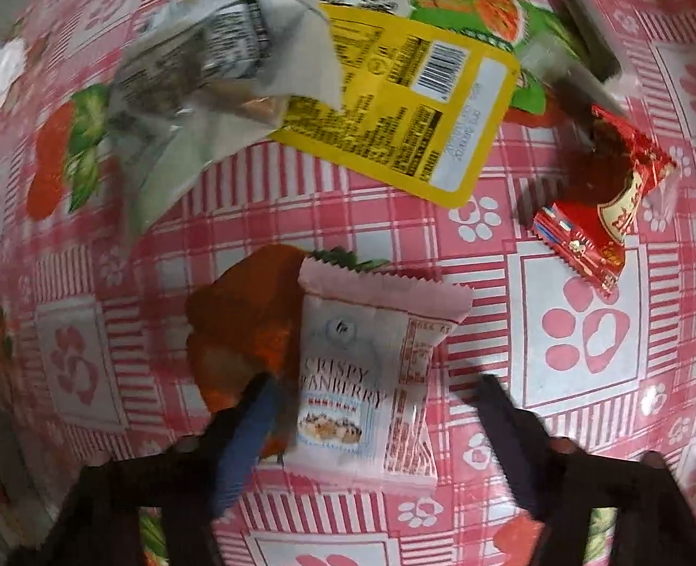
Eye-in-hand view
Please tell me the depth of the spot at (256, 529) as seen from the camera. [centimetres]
12.5cm
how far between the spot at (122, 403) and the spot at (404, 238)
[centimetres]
15.1cm
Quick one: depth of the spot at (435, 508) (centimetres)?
11.6cm
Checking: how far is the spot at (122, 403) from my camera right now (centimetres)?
12.9cm
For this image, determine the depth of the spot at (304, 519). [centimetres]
12.2cm
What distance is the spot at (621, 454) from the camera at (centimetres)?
10.9cm
